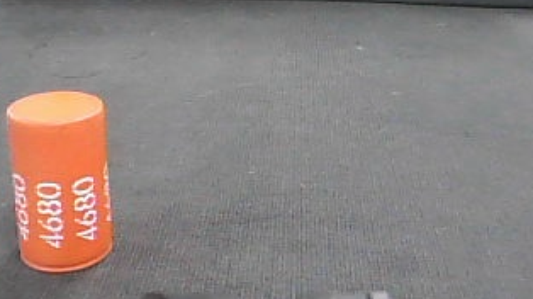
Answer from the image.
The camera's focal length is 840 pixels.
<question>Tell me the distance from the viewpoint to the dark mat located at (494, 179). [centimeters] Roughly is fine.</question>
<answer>52 centimeters.</answer>
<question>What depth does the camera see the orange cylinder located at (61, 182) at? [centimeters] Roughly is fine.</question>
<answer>40 centimeters.</answer>
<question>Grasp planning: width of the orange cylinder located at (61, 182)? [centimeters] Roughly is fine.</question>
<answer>4 centimeters.</answer>
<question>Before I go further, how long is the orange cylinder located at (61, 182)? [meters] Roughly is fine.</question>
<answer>0.09 meters.</answer>
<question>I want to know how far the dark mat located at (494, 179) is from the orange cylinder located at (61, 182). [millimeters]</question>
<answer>270 millimeters.</answer>
